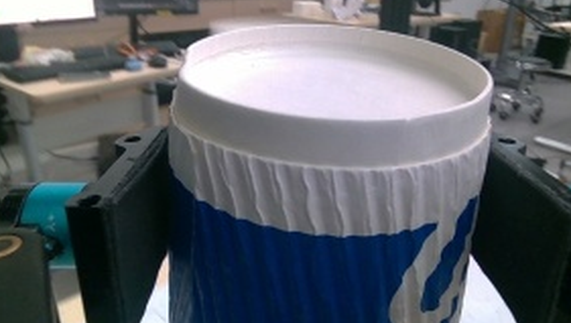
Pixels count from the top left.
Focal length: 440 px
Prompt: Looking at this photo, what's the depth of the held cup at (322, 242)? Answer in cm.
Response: 7.0

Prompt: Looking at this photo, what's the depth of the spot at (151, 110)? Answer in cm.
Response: 206.7

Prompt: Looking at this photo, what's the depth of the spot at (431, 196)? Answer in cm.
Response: 7.1

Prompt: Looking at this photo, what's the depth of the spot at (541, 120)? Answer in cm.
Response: 323.7

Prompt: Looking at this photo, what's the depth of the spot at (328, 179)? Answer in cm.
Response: 6.6

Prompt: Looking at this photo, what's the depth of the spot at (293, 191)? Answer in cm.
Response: 6.7

